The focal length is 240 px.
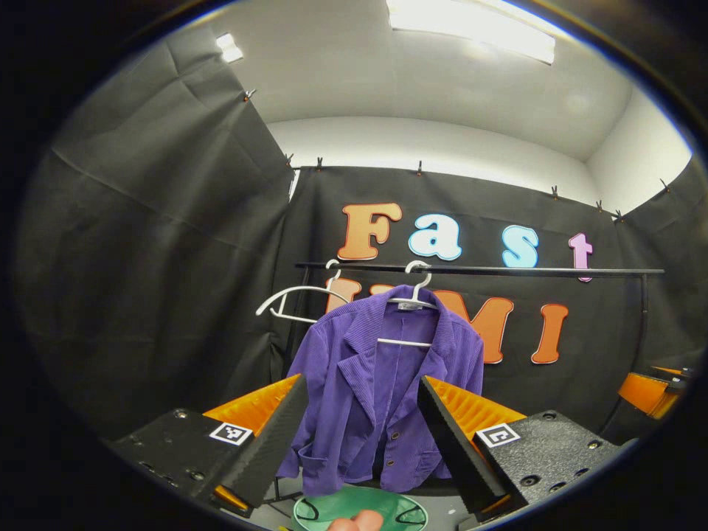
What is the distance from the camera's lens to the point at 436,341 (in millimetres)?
422

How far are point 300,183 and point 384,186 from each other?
0.498 meters

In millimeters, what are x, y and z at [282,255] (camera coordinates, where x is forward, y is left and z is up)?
(1153, 360, 57)

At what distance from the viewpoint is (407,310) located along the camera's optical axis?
0.480 metres

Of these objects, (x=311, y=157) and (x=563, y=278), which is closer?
(x=563, y=278)

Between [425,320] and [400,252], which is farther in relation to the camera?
[400,252]

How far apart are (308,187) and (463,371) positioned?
122.4 cm

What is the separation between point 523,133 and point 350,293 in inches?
105.68

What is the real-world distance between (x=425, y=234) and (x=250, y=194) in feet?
2.583

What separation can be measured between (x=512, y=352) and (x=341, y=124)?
107.13 inches

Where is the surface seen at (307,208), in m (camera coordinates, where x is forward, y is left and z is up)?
(1.208, 0.252, 0.345)

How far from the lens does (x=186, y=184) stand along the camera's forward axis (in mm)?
561

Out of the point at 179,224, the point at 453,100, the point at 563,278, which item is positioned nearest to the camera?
the point at 179,224

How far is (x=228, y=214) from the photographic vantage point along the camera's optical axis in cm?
79.3

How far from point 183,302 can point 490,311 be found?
1.062 m

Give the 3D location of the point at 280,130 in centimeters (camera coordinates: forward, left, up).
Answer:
(225.3, 89.0, 180.1)

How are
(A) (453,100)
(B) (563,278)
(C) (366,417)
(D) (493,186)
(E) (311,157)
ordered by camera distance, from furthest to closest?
(A) (453,100) → (E) (311,157) → (D) (493,186) → (B) (563,278) → (C) (366,417)

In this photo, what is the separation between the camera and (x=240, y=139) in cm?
75.4

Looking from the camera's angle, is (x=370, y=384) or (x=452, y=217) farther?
(x=452, y=217)

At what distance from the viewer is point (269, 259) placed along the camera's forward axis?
1.113 m

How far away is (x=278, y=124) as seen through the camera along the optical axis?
7.450 ft

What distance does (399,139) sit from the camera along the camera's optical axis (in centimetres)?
204.3

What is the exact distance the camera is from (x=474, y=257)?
88.4cm
